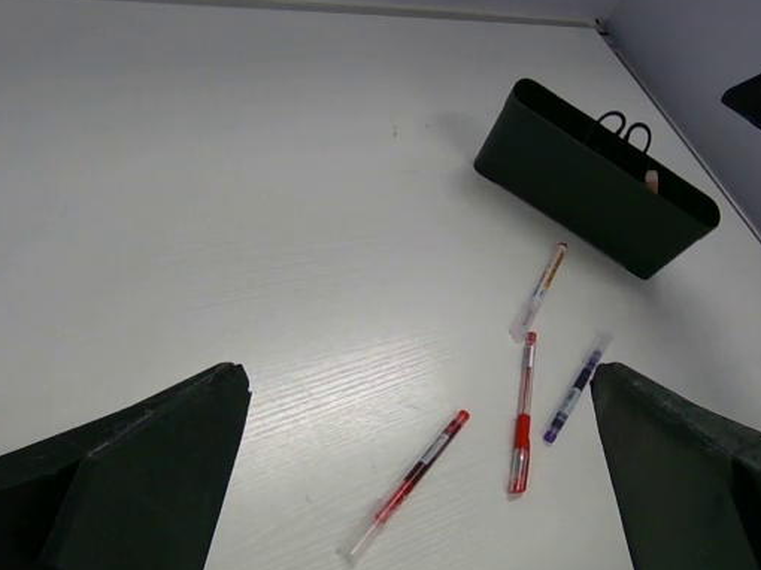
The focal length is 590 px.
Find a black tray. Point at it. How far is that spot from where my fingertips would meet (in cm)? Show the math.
Where the fingertips would meet: at (418, 373), depth ~ 14.9 cm
Black tray: at (548, 152), depth ~ 56.7 cm
Forward = object depth - fingertip depth = 56.7 - 14.9 = 41.8 cm
Right of the fingertips ~ 11.0 cm
Down from the fingertips ~ -16.9 cm
Distance = sqrt(forward**2 + right**2 + down**2) = sqrt(41.8**2 + 11.0**2 + (-16.9)**2) = 46.4 cm
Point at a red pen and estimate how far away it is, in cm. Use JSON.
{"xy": [358, 540], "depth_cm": 38.0}
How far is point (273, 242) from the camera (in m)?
0.48
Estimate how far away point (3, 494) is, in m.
0.07
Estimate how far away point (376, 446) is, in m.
0.42
